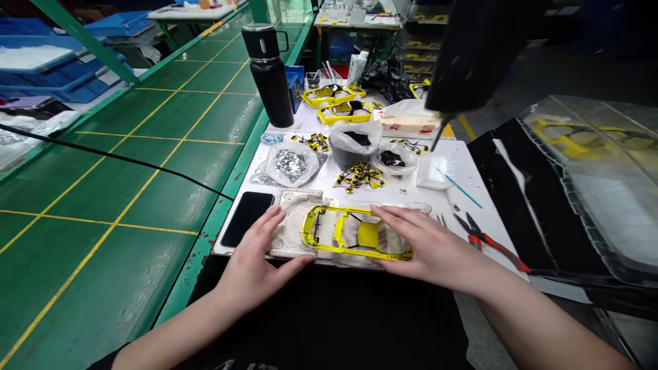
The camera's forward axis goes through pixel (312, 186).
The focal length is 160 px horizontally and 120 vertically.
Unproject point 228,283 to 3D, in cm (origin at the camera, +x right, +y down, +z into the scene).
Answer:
(-10.9, 16.6, 20.9)

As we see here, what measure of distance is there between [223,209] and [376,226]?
348 mm

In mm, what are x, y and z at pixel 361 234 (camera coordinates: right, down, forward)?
(93, 120, 310)

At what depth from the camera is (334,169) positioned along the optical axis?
17.00 inches

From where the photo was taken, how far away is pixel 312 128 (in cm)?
53.3

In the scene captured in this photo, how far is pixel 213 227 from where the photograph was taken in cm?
36.5

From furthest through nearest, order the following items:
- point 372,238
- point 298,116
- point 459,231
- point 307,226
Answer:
point 298,116, point 459,231, point 372,238, point 307,226

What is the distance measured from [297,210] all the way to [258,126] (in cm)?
43.0

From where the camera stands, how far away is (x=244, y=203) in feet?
1.24

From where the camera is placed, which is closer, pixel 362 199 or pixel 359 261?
pixel 359 261

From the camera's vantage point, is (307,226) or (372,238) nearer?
(307,226)

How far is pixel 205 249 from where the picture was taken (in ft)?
1.12

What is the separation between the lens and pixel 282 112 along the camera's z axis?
48.1 centimetres

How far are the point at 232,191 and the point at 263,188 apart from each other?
8.5 cm

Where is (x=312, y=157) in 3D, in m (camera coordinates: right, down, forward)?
(-0.002, -0.095, 0.397)

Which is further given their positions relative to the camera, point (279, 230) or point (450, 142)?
point (450, 142)

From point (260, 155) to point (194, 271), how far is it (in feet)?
1.24

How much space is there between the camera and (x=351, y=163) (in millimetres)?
418

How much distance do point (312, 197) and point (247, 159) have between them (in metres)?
0.26

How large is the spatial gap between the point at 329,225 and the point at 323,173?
0.17 meters

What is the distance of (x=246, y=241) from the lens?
23.4 centimetres

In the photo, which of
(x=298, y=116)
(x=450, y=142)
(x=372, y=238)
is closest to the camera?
(x=372, y=238)

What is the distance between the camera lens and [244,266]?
21.2 cm
